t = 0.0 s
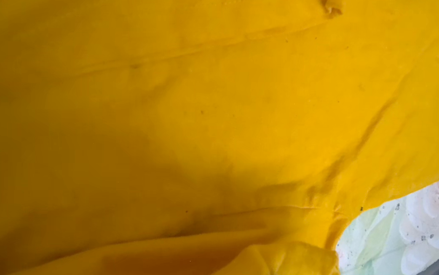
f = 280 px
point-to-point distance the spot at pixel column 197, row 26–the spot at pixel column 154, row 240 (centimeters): 8.6
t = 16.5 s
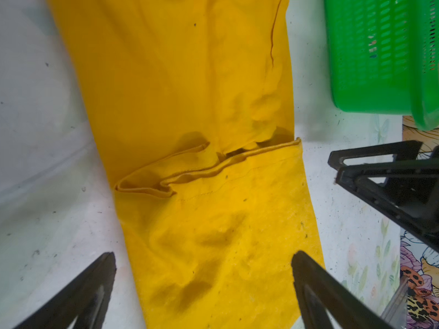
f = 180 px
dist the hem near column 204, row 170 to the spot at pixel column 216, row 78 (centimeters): 7.7
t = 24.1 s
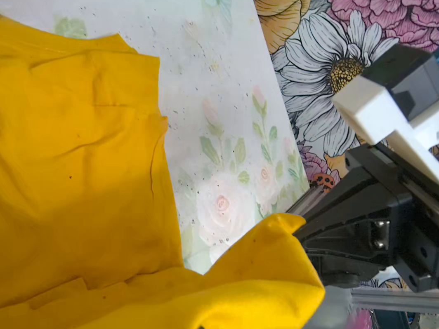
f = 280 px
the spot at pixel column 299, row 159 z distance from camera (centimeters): 68.8
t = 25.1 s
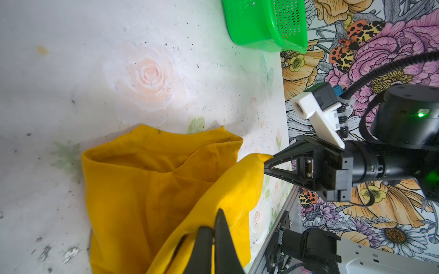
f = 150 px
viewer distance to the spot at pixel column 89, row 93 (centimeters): 13.9
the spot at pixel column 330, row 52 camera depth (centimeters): 57.2
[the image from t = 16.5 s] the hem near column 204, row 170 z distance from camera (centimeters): 14.8
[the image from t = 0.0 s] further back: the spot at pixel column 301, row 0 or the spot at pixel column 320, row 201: spot at pixel column 320, row 201
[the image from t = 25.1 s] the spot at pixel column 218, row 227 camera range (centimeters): 7.7
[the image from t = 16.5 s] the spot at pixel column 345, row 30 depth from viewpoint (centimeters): 25.3
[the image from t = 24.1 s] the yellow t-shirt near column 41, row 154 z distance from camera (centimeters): 21.6
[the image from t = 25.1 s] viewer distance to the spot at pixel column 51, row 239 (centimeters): 11.7
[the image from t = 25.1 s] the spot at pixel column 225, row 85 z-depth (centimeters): 30.2
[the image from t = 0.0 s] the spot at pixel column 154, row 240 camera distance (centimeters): 12.5
